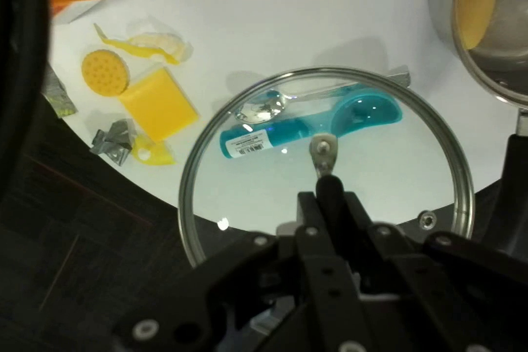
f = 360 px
The yellow square block at x=154, y=100 sits toward which compass direction, east or west, if this photo was taken with the camera level and looking north? Answer: west
Would shoving the yellow square block at x=154, y=100 leftward bring it closer to the middle of the picture? Answer: no
